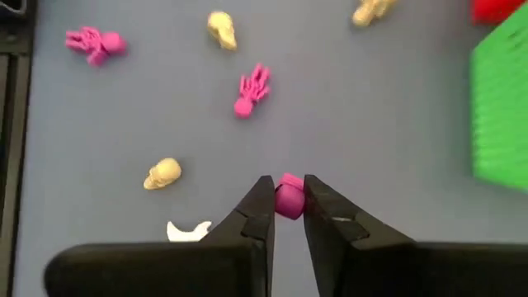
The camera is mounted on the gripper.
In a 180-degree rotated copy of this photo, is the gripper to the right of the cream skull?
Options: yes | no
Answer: no
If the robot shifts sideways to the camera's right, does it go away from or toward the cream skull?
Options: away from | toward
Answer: away from
